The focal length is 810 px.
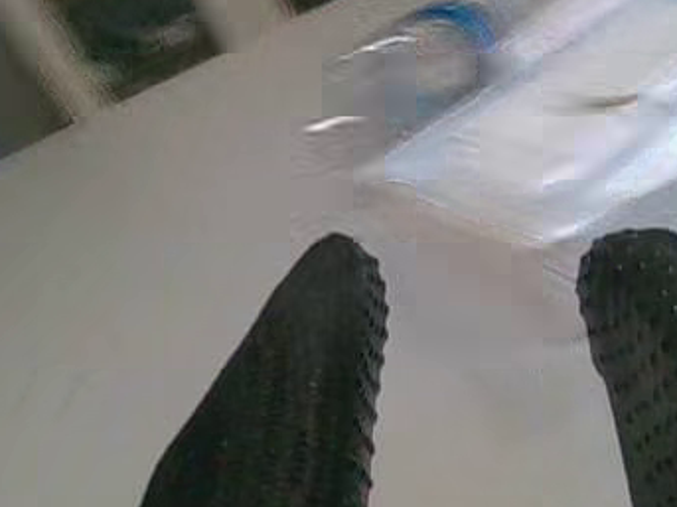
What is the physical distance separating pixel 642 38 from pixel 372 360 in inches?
8.60

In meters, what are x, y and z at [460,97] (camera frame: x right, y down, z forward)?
(0.048, -0.061, 0.309)

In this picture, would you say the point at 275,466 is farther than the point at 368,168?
No

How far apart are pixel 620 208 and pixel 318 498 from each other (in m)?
0.158

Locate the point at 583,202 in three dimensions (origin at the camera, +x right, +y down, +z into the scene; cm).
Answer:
(6.3, -1.3, 20.1)

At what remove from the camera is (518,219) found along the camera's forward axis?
0.207 meters

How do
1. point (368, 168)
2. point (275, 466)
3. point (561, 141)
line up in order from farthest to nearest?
1. point (368, 168)
2. point (561, 141)
3. point (275, 466)

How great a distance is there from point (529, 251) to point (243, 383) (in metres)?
0.137

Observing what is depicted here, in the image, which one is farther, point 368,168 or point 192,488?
point 368,168

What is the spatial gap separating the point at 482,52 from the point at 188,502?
28.9 centimetres

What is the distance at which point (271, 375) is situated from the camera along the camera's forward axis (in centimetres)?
7.2

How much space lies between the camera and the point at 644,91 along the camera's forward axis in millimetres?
225

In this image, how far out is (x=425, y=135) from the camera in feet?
0.925

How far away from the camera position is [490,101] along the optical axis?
0.278 m

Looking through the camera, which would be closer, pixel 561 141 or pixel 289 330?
pixel 289 330

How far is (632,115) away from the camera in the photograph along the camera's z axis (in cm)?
21.9

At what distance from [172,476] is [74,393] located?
0.859ft

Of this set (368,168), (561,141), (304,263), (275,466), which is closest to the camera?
(275,466)

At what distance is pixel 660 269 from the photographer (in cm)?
7.9

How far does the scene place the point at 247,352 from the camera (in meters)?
0.080

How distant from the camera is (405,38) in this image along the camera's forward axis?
0.308 m

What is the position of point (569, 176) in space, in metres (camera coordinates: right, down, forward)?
(0.062, -0.021, 0.211)
